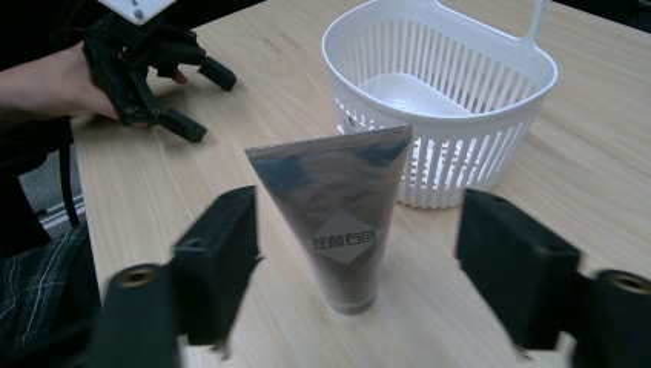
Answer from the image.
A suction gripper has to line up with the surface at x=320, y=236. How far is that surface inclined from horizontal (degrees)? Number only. 81
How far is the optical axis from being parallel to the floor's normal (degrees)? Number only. 38
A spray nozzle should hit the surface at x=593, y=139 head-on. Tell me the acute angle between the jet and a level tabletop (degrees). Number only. 90
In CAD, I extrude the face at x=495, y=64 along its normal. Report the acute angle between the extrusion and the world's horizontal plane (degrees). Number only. 0
